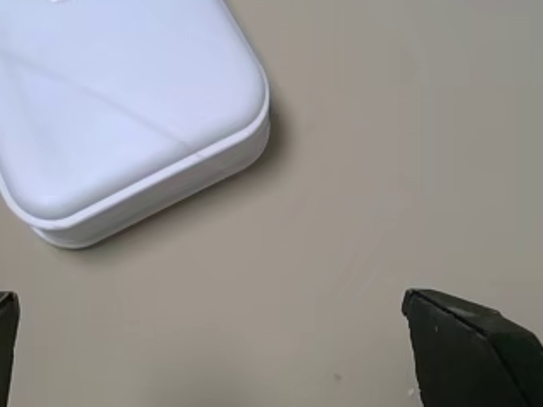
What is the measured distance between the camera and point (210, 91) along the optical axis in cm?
21.1

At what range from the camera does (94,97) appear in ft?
0.670

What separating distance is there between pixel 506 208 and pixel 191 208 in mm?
95

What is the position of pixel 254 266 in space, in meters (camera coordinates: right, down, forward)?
(-0.005, 0.019, 0.209)

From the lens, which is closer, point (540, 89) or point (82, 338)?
point (82, 338)

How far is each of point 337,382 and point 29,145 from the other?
116 mm

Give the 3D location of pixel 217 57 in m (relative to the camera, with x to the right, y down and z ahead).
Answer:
(-0.018, -0.046, 0.216)

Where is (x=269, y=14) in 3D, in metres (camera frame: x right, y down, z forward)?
(-0.001, -0.063, 0.236)

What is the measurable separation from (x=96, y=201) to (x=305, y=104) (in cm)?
7.5

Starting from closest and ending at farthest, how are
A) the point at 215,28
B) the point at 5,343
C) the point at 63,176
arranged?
the point at 5,343 → the point at 63,176 → the point at 215,28

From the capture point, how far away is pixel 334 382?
19.8 centimetres

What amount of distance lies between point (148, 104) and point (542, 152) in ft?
0.396

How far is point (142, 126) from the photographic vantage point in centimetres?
20.3

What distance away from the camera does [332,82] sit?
0.229 m

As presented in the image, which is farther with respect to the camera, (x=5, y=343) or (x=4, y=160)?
(x=4, y=160)

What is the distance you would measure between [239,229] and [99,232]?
0.044m

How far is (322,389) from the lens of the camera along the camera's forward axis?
0.647 feet

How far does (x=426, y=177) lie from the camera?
0.720 ft

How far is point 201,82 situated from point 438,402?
0.131 metres

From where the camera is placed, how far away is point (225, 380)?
0.197m

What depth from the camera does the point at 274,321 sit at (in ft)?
0.667

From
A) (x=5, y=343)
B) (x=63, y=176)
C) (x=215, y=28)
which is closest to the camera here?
(x=5, y=343)

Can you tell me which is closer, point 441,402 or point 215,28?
point 441,402
